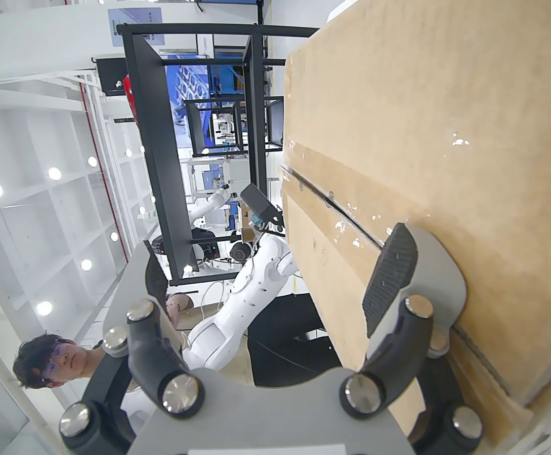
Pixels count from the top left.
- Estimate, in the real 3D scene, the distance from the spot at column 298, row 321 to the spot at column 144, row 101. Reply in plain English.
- Straight-line distance, the spot at column 298, row 321 to the spot at column 144, row 101: 94.6 centimetres.
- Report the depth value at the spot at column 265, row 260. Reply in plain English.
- From where the picture was taken, the spot at column 265, row 260 is about 52.6 centimetres away.
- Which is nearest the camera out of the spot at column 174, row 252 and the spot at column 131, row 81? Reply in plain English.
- When the spot at column 174, row 252 and the spot at column 131, row 81 are compared by distance to the camera, the closer is the spot at column 131, row 81.
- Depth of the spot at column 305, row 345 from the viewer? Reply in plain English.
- The spot at column 305, row 345 is at a depth of 100.1 centimetres.
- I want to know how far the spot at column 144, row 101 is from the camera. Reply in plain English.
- Along the camera's viewing axis, the spot at column 144, row 101 is 68.9 centimetres out.
